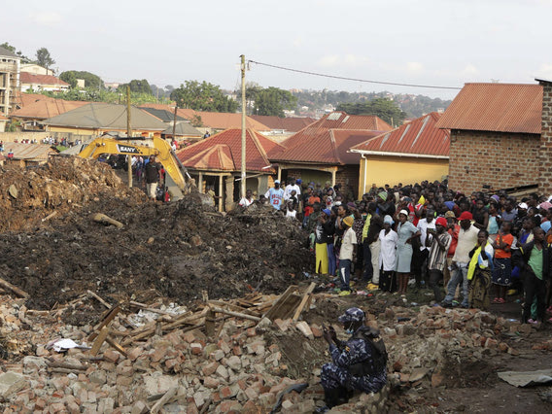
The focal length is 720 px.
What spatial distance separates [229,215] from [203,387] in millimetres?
11040

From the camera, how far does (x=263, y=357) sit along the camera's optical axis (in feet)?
30.2

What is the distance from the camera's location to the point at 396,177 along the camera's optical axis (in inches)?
1084

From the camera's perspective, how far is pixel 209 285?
14.1 m

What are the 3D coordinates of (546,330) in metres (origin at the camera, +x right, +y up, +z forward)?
(3.76, -1.72, 10.03)

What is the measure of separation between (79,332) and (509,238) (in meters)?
7.10

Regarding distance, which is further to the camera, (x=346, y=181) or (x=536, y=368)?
(x=346, y=181)

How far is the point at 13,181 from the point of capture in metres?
19.4

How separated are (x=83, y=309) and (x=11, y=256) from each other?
128 inches

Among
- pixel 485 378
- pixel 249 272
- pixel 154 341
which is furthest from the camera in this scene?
pixel 249 272

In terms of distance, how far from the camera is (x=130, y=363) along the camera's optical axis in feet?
31.3

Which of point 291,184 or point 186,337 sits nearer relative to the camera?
point 186,337

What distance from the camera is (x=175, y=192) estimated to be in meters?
23.5

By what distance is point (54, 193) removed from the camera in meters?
19.5

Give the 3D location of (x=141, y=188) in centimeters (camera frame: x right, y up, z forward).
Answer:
(-588, 83, 3118)

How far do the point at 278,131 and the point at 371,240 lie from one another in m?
64.6

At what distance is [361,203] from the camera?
15225mm

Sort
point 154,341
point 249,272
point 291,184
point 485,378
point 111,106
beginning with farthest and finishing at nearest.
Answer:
point 111,106 → point 291,184 → point 249,272 → point 154,341 → point 485,378

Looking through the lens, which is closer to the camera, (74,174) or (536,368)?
(536,368)

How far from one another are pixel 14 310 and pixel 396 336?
6902 mm

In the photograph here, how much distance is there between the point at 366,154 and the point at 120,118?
30.6 meters

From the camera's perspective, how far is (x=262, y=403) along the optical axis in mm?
8210

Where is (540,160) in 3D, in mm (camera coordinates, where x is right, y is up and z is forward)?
(6212, 1083, 16934)
